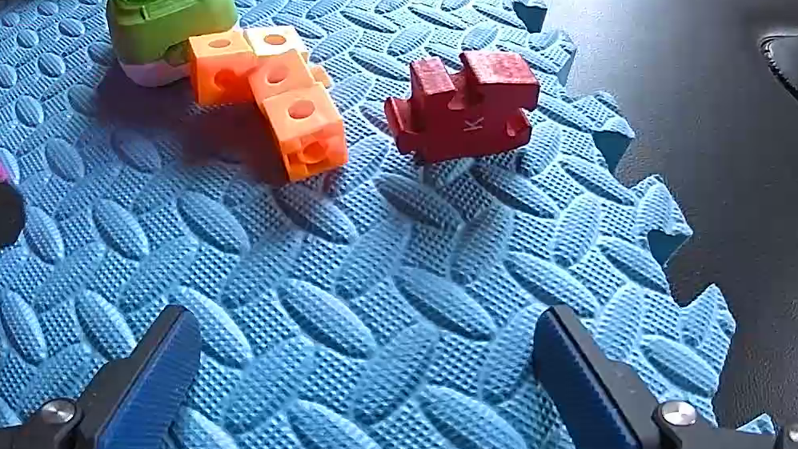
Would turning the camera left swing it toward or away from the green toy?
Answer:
toward
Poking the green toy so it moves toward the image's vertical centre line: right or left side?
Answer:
left
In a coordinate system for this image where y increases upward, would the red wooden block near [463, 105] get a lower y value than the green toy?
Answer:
yes
